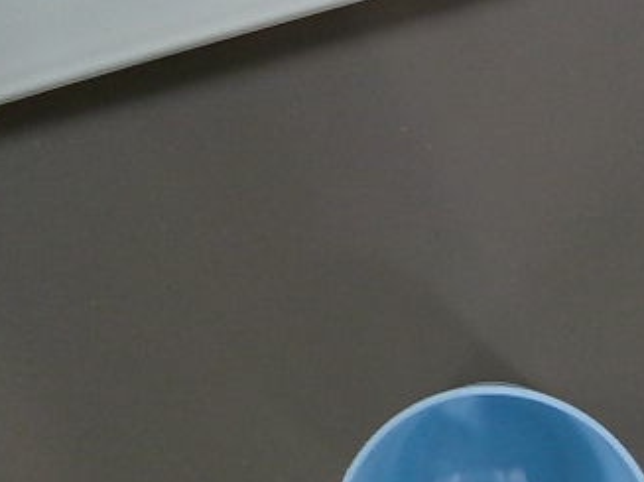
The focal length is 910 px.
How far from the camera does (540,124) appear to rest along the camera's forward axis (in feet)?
0.950

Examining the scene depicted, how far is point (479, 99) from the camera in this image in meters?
0.294

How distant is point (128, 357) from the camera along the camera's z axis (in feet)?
1.035

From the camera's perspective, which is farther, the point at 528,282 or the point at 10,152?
the point at 10,152

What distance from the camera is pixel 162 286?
314 mm

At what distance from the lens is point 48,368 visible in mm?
321

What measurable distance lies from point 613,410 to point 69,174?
0.198 meters

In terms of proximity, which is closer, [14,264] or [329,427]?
[329,427]

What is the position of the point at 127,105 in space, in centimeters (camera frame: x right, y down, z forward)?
(-6.7, -4.7, 31.8)

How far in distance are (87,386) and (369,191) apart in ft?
0.381

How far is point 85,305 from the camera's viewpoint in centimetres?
31.9

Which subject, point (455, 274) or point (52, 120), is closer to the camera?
point (455, 274)

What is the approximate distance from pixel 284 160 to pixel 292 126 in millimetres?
12

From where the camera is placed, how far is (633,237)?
28.3cm

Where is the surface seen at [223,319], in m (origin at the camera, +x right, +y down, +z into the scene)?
(-0.033, 0.026, 0.309)

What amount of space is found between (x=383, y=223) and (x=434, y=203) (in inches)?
0.71

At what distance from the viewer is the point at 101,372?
317mm

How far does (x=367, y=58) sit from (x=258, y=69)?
1.47 inches

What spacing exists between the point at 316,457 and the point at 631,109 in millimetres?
152

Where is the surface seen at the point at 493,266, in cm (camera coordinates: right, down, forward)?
(5.5, 0.8, 29.2)

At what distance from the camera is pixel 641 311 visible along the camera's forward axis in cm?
28.2
